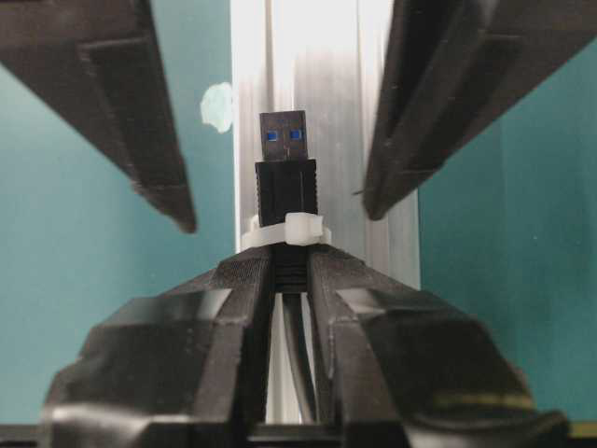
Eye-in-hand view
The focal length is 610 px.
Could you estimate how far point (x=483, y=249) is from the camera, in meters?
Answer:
~0.222 metres
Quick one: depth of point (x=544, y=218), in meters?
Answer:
~0.225 metres
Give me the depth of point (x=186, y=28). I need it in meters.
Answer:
~0.214 metres
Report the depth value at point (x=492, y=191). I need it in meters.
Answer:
~0.223 metres
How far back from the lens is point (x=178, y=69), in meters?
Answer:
~0.213 metres
